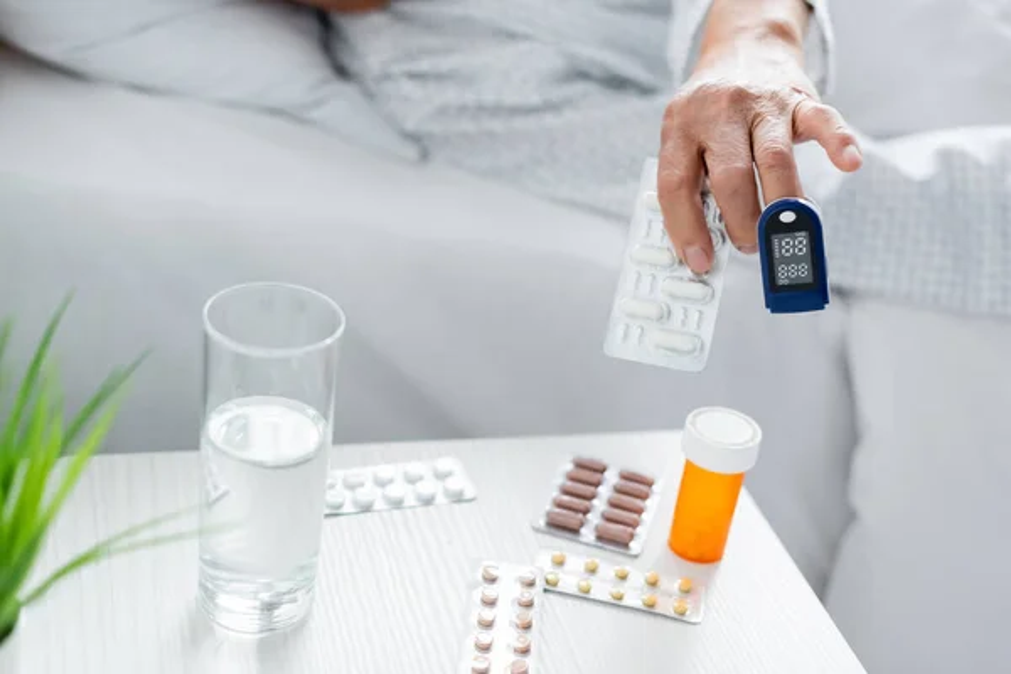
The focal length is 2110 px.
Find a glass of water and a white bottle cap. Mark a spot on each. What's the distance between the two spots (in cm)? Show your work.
Glass of water: at (267, 452), depth ≈ 89.5 cm
White bottle cap: at (722, 440), depth ≈ 98.8 cm
Gap across the image ≈ 20.3 cm
Depth gap = 98.8 - 89.5 = 9.3 cm
Distance = √(gap across the image² + depth gap²) = √(20.3² + 9.3²) = 22.3 cm
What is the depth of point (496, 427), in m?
1.286
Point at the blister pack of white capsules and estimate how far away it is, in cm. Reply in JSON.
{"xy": [664, 290], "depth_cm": 99.4}
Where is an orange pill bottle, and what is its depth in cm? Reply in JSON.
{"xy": [711, 481], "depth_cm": 99.2}
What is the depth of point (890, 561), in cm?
125.0
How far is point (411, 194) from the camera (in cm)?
127.2
